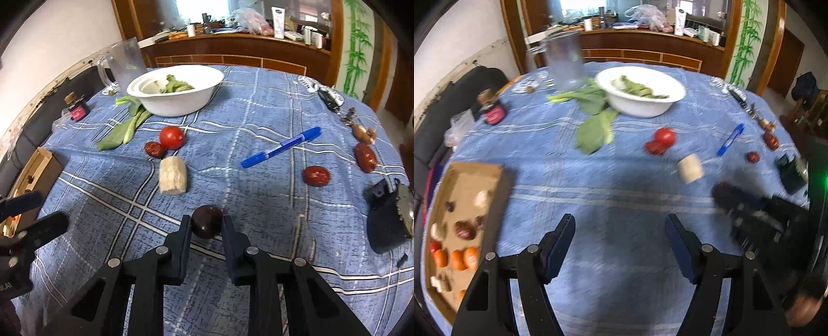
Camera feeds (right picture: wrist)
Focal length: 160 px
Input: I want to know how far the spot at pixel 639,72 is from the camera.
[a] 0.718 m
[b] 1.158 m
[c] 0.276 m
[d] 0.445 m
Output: c
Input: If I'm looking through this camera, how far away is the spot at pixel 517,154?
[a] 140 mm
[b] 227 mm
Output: b
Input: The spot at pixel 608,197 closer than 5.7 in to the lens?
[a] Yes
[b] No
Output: b
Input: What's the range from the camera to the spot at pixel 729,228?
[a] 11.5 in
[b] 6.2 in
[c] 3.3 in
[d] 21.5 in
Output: b
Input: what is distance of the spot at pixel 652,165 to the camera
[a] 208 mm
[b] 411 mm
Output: a
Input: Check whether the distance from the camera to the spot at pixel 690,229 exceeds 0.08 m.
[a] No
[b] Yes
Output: b
